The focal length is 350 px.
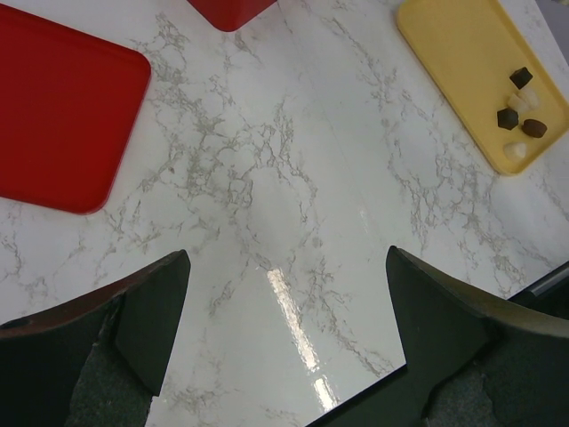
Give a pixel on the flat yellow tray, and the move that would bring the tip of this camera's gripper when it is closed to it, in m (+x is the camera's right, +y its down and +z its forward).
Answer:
(453,53), offset (0.257, -0.268, 0.387)

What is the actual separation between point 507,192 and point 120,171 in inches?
20.35

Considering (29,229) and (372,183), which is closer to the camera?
(29,229)

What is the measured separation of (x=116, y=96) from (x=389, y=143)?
0.331 m

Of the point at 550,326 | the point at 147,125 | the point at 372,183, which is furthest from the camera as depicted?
the point at 372,183

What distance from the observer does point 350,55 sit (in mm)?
474

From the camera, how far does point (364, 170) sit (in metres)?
0.440

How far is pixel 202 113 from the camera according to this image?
391 mm

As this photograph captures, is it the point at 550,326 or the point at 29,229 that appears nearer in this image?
the point at 550,326

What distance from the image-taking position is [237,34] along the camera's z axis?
0.427m

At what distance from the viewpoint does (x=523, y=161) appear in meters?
0.525

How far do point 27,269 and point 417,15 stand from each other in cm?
60.0

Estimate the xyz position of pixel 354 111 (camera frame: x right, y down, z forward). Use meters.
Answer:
(0.085, -0.135, 0.455)

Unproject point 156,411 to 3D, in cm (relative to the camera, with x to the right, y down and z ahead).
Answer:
(-12.1, 18.0, 31.5)

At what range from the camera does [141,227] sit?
1.133ft

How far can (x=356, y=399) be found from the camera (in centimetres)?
37.4

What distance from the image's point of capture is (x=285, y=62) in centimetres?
43.9

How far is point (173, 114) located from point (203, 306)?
8.19 inches
